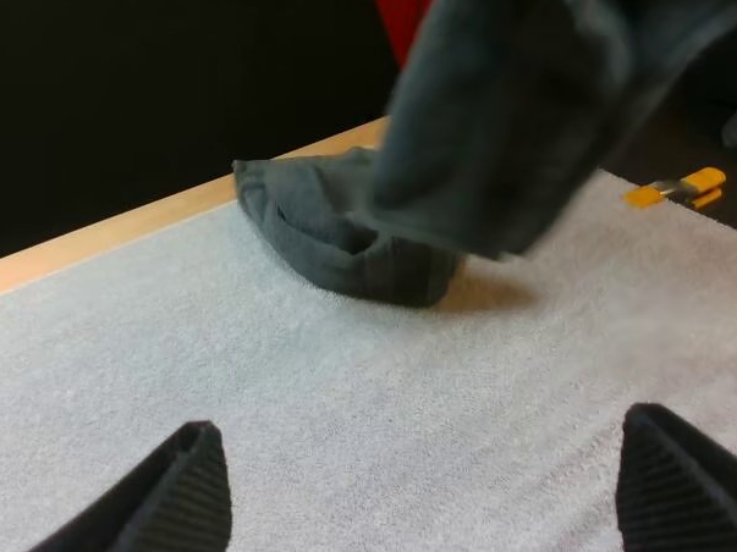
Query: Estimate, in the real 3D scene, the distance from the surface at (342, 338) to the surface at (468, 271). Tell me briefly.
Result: Around 141 millimetres, point to point.
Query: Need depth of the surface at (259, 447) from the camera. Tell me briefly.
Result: Looks like 516 millimetres.
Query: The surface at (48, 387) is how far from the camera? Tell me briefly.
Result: Maybe 566 millimetres.
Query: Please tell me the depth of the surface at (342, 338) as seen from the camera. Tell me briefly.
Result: Close to 600 millimetres.
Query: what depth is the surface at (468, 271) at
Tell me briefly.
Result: Looks like 668 millimetres.
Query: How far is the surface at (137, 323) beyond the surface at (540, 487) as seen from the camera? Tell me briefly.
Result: Just about 140 millimetres.
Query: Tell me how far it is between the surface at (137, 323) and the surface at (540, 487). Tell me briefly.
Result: Best guess: 348 millimetres.
